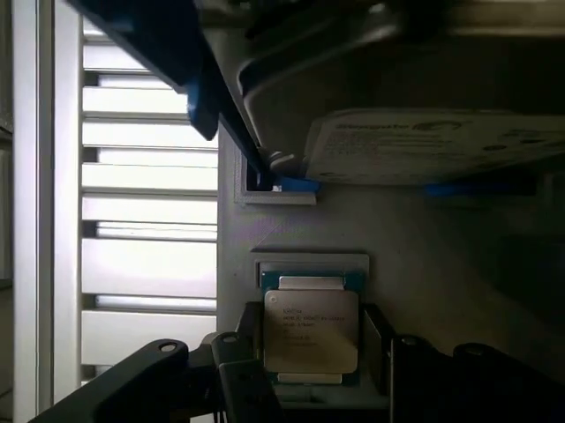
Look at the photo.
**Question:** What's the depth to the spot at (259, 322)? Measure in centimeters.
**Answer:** 14cm

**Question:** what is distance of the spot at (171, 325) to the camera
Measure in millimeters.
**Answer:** 188mm

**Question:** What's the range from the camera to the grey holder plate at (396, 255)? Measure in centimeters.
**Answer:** 17cm

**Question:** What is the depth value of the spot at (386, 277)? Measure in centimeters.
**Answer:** 18cm

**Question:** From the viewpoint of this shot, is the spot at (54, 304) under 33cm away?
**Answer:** yes

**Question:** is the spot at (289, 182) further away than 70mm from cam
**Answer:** yes

